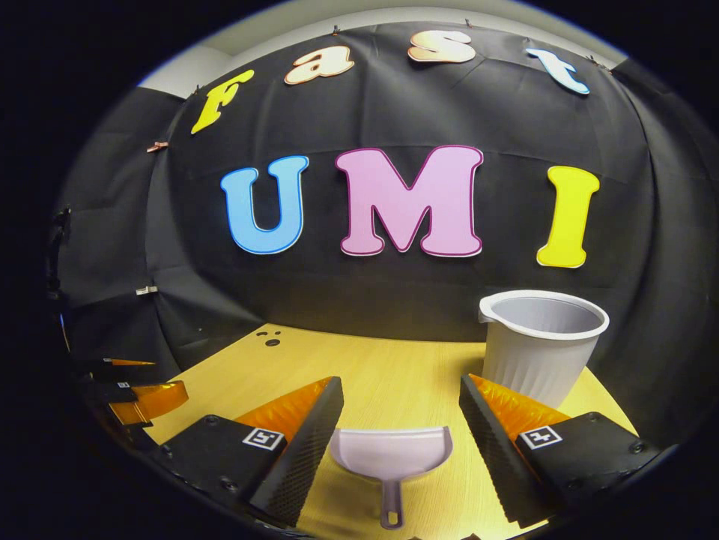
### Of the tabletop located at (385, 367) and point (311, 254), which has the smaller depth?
The tabletop located at (385, 367) is in front.

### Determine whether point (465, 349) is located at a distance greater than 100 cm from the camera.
nope

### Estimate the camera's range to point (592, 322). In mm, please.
It's about 253 mm away.

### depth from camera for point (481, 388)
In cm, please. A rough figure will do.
Estimated at 11 cm.

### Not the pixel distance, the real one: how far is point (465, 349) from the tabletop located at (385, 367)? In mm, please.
I'd say 247 mm.

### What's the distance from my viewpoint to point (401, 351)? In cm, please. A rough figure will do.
I'd say 64 cm.

